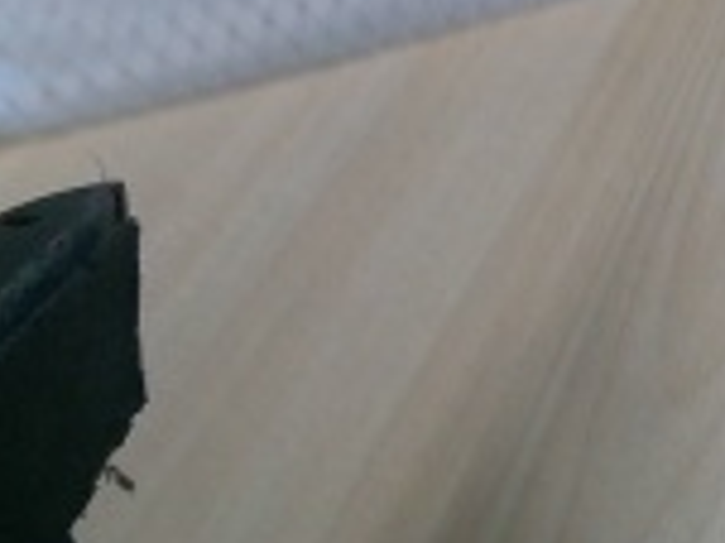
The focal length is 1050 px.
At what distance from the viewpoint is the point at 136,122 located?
0.19 m

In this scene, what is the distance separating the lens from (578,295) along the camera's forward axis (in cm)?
17.6

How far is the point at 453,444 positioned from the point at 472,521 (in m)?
0.01

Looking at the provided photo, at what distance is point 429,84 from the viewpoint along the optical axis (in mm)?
192

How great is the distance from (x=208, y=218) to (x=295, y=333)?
0.03 m

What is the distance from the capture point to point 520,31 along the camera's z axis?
0.20 m

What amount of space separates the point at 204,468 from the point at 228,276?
31 mm

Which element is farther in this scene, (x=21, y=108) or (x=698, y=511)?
(x=21, y=108)

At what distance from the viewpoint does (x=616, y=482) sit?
0.540 feet

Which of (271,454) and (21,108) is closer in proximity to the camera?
(271,454)

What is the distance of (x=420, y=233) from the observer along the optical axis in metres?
0.18

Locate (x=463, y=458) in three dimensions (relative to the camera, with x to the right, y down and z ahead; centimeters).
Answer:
(1.6, 2.9, 16.6)

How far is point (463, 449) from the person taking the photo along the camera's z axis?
0.17m

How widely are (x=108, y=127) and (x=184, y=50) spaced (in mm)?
20

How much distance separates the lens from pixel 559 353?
17.3cm

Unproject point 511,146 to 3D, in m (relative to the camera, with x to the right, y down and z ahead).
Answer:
(0.027, -0.023, 0.187)

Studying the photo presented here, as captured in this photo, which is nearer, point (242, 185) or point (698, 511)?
point (698, 511)

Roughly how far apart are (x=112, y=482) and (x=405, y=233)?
61 millimetres

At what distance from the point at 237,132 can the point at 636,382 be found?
8.1 cm

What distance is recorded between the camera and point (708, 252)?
0.589 ft

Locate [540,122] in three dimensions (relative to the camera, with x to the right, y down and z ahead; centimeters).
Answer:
(3.3, -2.8, 18.9)
